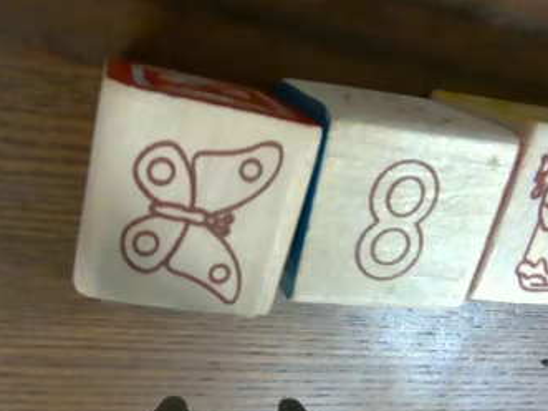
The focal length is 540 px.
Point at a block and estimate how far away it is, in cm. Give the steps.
Location: (206, 148)
Edges: (89, 176), (300, 209)
Span in the image = √((300 − 89)² + (209 − 176)²) = 214 px
Physical span ≈ 2.9 cm
Depth = focal length × physical span / span in the image = 540 × 2.9 / 214 = 7.3 cm
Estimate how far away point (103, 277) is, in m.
0.07
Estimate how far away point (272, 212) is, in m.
0.07
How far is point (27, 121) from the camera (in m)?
0.09
